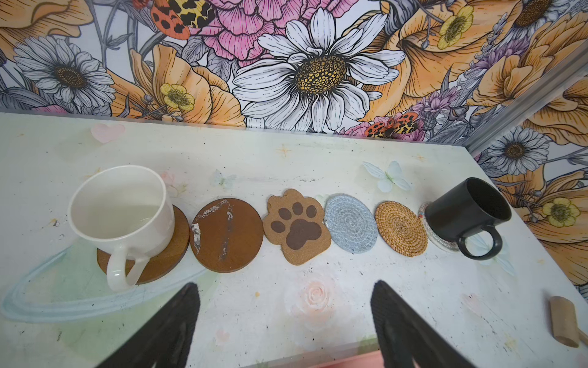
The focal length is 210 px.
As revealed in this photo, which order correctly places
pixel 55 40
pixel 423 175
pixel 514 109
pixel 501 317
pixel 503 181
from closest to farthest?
pixel 55 40
pixel 501 317
pixel 423 175
pixel 514 109
pixel 503 181

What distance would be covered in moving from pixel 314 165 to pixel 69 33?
1.484 ft

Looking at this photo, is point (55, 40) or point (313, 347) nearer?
point (313, 347)

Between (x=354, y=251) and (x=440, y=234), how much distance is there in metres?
0.194

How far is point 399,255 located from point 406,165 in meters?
0.242

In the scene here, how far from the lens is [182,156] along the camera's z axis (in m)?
0.389

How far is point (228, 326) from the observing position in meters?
0.263

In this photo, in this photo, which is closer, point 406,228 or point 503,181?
point 406,228

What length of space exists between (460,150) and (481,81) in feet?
0.653

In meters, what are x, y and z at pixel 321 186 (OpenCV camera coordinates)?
(0.071, 0.017, 0.424)

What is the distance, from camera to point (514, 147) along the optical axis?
57.6 centimetres

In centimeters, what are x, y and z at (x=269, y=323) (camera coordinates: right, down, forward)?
(-2.3, 18.1, 27.5)

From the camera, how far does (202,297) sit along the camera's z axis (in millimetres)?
275

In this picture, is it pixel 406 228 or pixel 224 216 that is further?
pixel 406 228

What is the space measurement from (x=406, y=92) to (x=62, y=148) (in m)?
0.684

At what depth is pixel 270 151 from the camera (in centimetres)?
44.6

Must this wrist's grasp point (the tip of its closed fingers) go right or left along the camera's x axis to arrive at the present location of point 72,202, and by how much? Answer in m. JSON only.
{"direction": "left", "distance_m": 0.204}

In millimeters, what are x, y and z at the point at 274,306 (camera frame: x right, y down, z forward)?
(-17, 168, 287)

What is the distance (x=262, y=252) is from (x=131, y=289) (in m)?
0.172

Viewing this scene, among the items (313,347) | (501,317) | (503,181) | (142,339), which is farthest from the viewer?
(503,181)

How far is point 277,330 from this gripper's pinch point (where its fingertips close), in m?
0.225

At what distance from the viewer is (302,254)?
0.330 meters

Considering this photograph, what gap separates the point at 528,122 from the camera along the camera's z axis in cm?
54.9

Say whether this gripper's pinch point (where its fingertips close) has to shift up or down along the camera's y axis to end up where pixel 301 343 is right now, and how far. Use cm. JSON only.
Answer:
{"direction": "down", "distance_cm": 15.2}

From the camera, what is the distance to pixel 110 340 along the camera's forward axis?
0.233 metres

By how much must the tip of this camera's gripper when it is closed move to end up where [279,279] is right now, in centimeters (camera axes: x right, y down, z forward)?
(-0.9, 9.1, 21.4)

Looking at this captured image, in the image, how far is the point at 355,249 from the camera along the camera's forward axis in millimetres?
354
